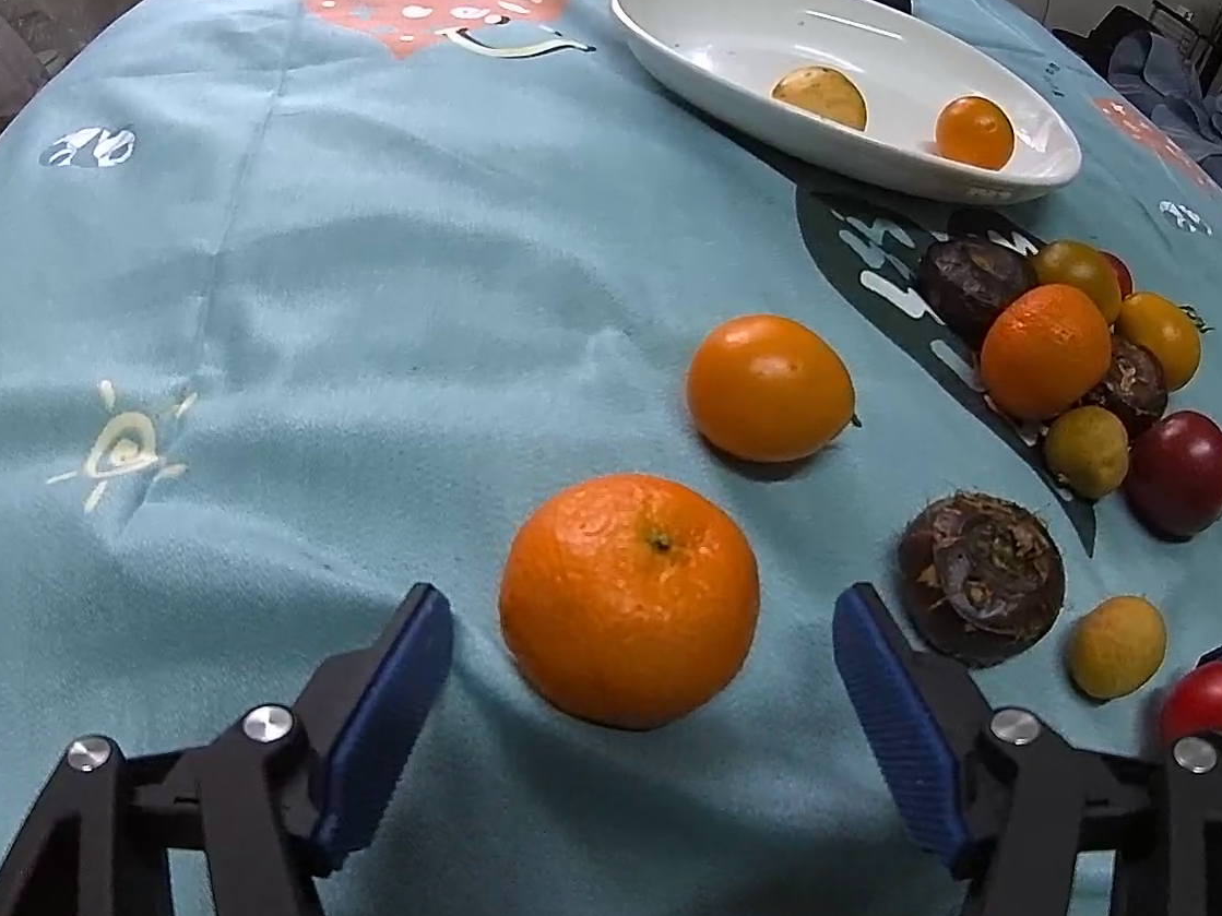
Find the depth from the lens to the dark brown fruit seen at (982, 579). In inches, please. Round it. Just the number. 5
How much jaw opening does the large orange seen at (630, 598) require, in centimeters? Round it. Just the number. 4
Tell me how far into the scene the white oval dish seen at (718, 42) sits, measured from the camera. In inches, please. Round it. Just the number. 13
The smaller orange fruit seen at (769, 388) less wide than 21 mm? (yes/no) No
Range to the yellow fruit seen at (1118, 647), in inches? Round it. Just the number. 5
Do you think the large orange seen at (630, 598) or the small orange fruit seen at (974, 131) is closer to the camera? large orange
